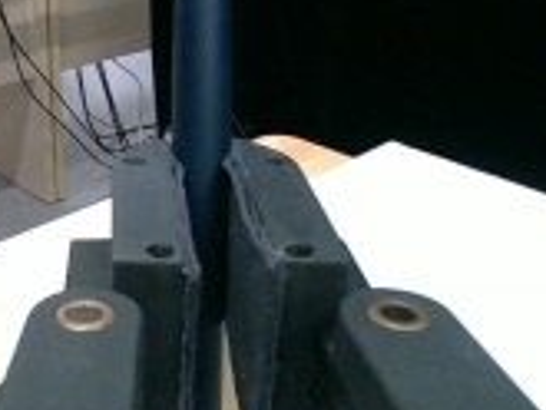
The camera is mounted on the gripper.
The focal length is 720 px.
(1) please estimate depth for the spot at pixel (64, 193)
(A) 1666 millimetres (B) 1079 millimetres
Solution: A
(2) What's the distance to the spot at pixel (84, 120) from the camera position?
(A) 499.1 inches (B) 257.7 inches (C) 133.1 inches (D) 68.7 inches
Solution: D
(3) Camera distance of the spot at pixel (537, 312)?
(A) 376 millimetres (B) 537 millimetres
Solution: A
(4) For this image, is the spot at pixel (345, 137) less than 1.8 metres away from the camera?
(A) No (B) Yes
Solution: B
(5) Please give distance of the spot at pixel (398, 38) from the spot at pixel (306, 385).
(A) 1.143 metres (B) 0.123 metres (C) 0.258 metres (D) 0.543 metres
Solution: A
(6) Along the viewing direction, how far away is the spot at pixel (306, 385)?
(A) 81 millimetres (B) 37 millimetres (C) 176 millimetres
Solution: A
